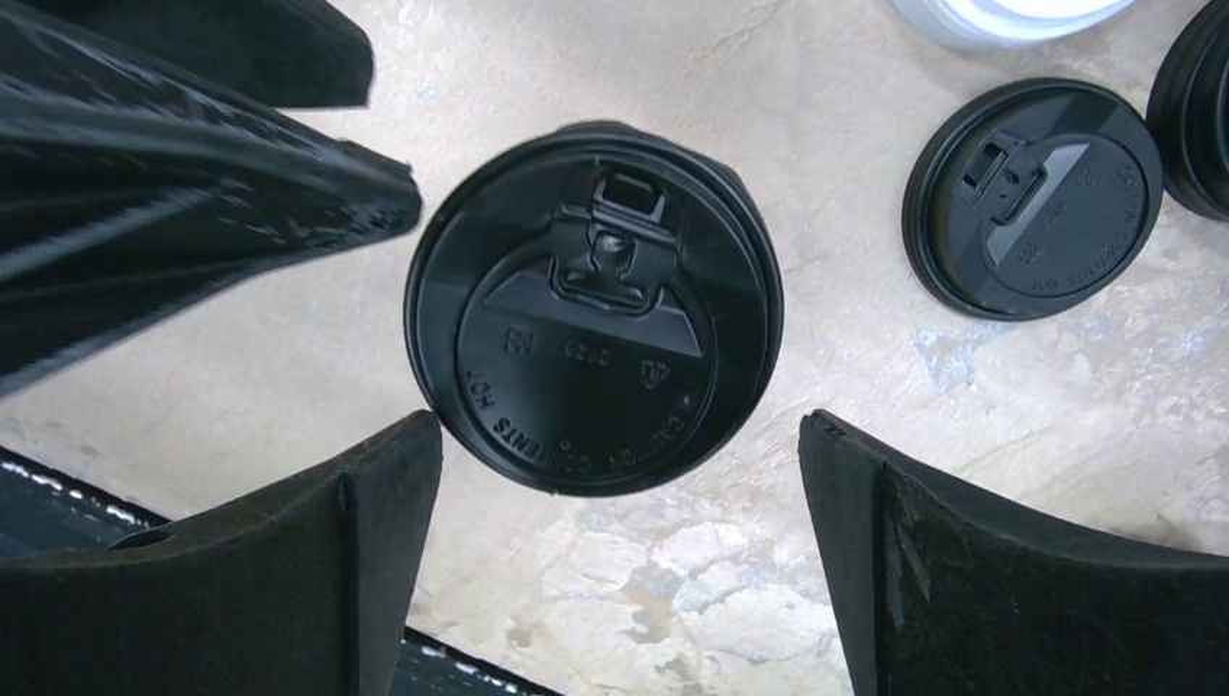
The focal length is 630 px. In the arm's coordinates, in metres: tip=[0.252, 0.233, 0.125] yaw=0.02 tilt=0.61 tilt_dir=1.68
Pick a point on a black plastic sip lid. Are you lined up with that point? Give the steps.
Black plastic sip lid: at (594, 318)
Going straight down, the gripper lands at: (619, 422)
Gap right in the image ≈ -0.005 m
Gap up in the image ≈ 0.025 m
Image right, in the arm's axes = (cos(yaw), sin(yaw)) = (cos(0.02), sin(0.02)) = (1.000, 0.020)
Image up, in the arm's axes = (-sin(yaw), cos(yaw)) = (-0.020, 1.000)
Move = gap right × image right + gap up × image up = -0.005 × (1.000, 0.020) + 0.025 × (-0.020, 1.000) = (-0.005, 0.025) m
Goal = tip + move = (0.252, 0.233) + (-0.005, 0.025) = (0.247, 0.258) m
Length of the move = √((-0.005)² + 0.025²) = 0.025 m
Lined up (within 0.02 m)? 0.025 ≥ 0.02, so no
